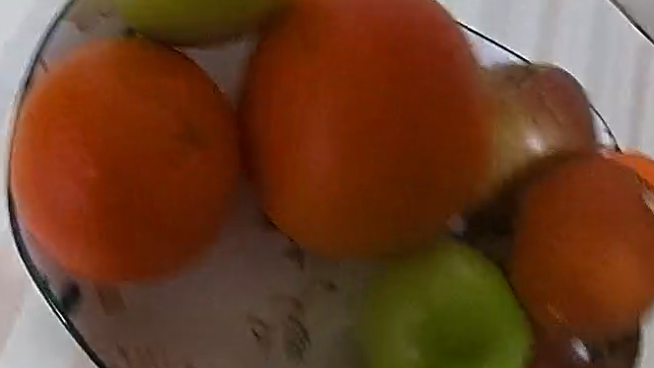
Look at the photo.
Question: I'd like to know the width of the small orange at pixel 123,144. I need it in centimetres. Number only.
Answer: 5.8

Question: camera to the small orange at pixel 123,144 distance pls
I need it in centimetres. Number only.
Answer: 13.2

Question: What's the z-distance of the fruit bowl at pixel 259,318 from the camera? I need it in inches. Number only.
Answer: 7.8

